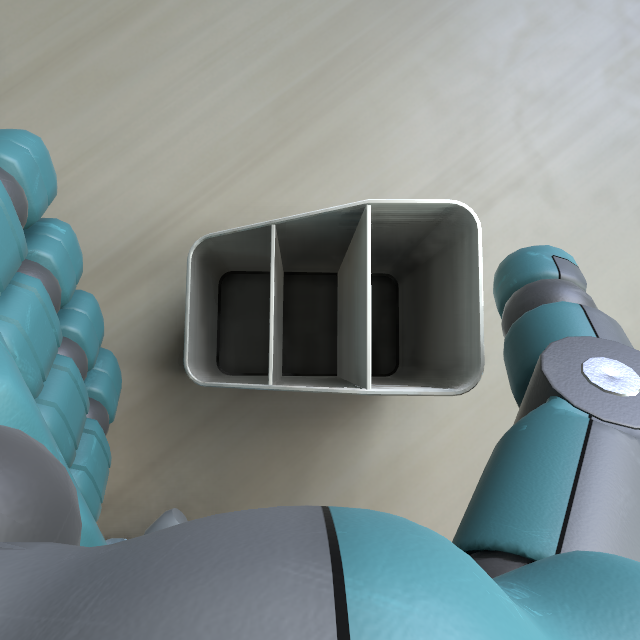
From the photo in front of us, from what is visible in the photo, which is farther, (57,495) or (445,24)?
(445,24)

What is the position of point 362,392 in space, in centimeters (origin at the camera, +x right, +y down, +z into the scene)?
(1.3, 2.3, 14.9)

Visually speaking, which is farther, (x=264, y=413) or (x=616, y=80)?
(x=616, y=80)

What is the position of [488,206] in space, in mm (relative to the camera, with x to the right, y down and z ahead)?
(100, -67, 279)

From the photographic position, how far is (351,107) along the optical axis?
28.1 centimetres

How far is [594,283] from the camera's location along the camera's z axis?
0.28 m

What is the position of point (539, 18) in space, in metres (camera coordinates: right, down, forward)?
(0.136, -0.187, 0.291)

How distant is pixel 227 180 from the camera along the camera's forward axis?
0.27 metres

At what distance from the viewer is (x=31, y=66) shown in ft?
0.90

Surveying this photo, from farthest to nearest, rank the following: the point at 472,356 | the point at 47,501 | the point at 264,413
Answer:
the point at 264,413 → the point at 472,356 → the point at 47,501

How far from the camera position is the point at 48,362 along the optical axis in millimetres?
127

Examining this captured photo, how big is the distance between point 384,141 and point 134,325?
0.18 metres

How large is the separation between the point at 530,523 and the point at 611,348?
6.1cm

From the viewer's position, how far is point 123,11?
28.0 centimetres

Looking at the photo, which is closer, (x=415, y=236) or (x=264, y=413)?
(x=415, y=236)

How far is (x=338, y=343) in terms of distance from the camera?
0.845 feet

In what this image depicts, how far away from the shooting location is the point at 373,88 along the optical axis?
283 millimetres

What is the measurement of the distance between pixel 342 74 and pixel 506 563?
278 mm

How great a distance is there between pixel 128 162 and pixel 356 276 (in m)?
0.17

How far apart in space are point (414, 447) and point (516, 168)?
176 millimetres

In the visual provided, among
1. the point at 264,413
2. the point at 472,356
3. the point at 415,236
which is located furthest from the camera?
the point at 264,413

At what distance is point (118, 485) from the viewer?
0.26m

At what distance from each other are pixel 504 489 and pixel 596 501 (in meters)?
0.01
